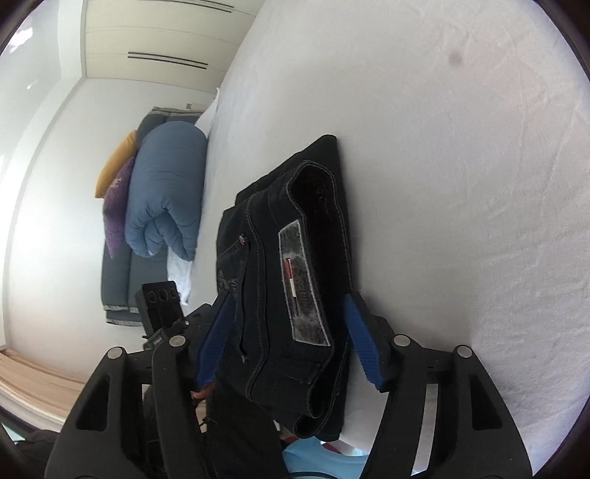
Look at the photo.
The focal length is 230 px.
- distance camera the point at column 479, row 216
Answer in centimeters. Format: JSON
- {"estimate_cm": 7.4}
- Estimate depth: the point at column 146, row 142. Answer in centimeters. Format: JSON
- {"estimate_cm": 94.5}
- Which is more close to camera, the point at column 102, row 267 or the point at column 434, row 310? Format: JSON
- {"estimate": "point at column 434, row 310"}
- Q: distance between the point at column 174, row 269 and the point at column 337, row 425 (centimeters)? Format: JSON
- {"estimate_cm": 135.0}
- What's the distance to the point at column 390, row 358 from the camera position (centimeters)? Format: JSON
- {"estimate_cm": 7.0}
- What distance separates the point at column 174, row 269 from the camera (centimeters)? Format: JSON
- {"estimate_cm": 125.5}
